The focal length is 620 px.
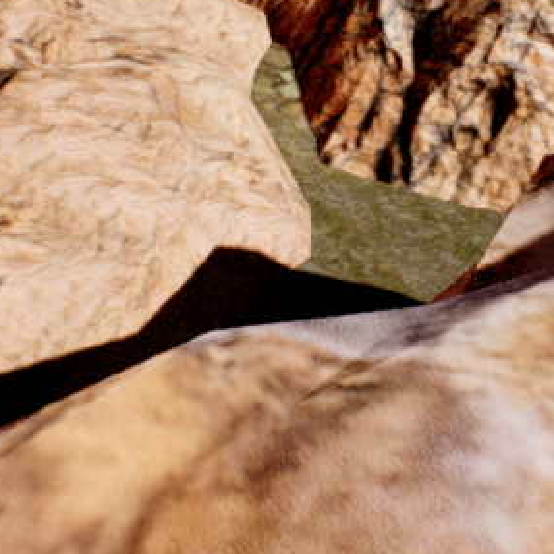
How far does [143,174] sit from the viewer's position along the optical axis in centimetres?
1373

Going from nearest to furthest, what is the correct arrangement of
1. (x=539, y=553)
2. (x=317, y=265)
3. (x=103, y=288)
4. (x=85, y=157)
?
(x=539, y=553)
(x=103, y=288)
(x=85, y=157)
(x=317, y=265)

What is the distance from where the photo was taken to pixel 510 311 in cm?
470

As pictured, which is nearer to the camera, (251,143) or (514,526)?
(514,526)

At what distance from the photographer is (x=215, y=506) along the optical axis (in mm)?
3411

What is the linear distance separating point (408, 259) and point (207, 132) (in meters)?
5.87

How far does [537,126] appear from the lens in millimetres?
17407

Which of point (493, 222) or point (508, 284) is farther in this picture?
point (493, 222)

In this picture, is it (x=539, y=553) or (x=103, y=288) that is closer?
(x=539, y=553)

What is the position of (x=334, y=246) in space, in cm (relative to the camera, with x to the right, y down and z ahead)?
(153, -83, 1560)

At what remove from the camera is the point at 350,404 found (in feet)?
12.7

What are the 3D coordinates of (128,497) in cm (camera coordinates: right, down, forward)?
(-63, 97, 322)

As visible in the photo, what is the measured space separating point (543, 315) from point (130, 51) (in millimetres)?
14385

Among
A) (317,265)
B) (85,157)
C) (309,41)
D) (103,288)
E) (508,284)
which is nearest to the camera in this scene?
(508,284)

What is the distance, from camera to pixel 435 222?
56.0 ft

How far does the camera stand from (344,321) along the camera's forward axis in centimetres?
455

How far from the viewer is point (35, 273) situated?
36.7 feet

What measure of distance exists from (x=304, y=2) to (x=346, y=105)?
6.05 m

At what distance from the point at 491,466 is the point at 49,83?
13597 mm

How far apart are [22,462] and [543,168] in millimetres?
7472

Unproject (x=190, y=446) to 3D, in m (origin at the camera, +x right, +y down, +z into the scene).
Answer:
(-0.39, 0.83, 3.44)

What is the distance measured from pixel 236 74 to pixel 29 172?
928 cm

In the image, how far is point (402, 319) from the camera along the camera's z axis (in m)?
4.79
